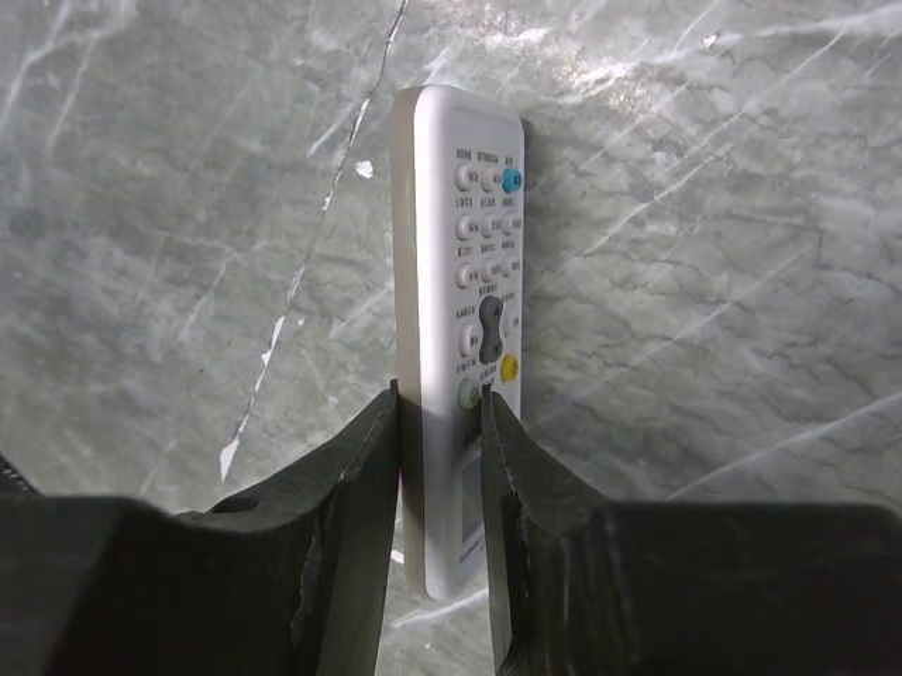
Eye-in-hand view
### from the fingertips, is the remote control at (455, 141) under 0.05m away
(yes/no)
no

